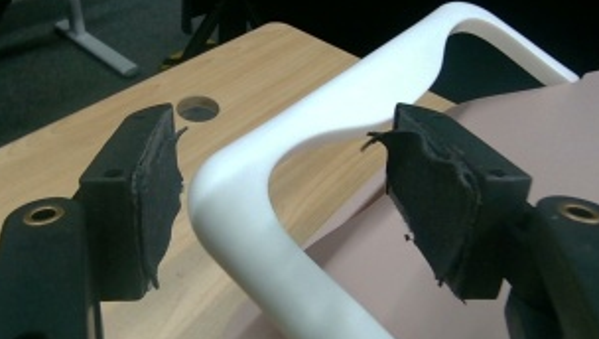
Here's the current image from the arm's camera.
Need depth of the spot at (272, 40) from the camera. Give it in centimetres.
It's 61.9 cm away.
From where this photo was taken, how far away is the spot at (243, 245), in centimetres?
The spot at (243, 245) sits about 11.2 cm away.
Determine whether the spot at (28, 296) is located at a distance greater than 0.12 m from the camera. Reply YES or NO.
NO
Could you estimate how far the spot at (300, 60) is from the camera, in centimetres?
It's roughly 58.8 cm from the lens.
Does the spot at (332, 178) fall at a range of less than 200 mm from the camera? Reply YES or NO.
NO
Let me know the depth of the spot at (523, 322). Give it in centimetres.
Somewhere near 7.4 cm.
